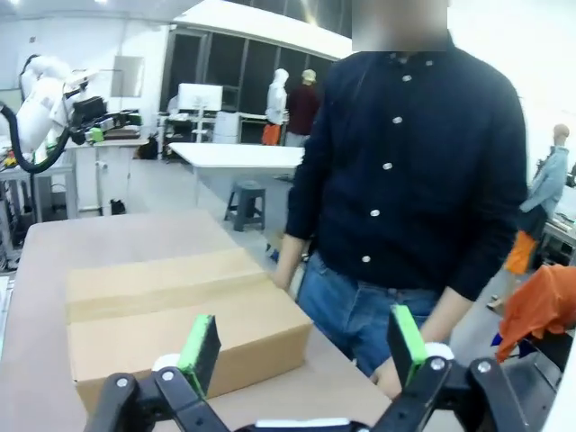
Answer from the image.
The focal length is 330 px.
the spot at (180, 376) distance from viewpoint ... 9.4 centimeters
distance from camera to the spot at (413, 299) ... 55.5 centimeters
the spot at (236, 384)-the spot at (206, 417) closer to camera ... The spot at (206, 417)
the spot at (284, 348) observed depth ... 44.5 centimeters
lens-to-spot at (22, 393) distance ... 34.0 centimeters
camera range to the spot at (471, 194) ... 44.9 centimeters
the spot at (413, 299) ↔ the spot at (236, 384) distance ... 34.2 centimeters
